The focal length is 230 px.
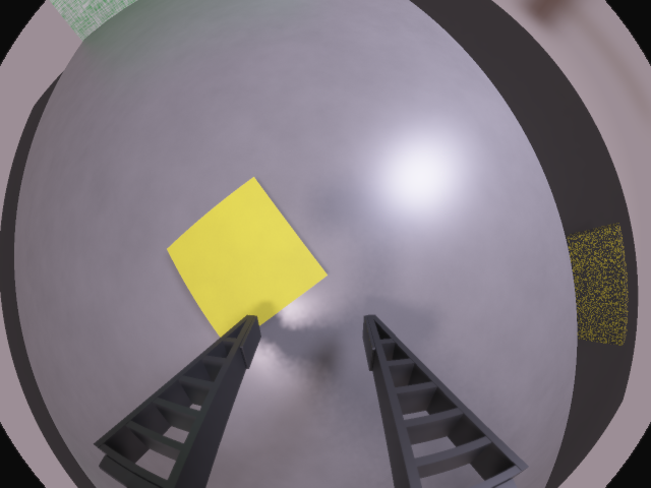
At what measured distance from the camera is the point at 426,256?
14.3 cm

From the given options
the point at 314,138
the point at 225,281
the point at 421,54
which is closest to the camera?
the point at 225,281

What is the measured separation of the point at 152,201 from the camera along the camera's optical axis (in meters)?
0.142

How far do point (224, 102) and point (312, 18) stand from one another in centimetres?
16.0

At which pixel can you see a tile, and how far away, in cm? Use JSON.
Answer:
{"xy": [244, 259], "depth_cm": 13.3}

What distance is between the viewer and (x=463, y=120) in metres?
0.161

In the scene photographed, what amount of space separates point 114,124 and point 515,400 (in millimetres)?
495

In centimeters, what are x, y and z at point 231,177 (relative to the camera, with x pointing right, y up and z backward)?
(-6.5, 4.6, -14.6)

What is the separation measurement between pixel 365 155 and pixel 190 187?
0.128 metres

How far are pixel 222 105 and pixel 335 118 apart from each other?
96 mm

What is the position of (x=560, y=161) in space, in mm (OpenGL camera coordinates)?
(1939, 682, -1095)

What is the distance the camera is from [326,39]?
0.558 feet

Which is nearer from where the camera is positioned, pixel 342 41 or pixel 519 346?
pixel 519 346

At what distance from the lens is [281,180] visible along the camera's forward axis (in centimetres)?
14.7

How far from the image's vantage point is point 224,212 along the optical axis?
0.449 ft

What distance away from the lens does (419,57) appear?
0.172 m

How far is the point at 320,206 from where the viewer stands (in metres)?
0.145

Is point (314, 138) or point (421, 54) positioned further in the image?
point (421, 54)
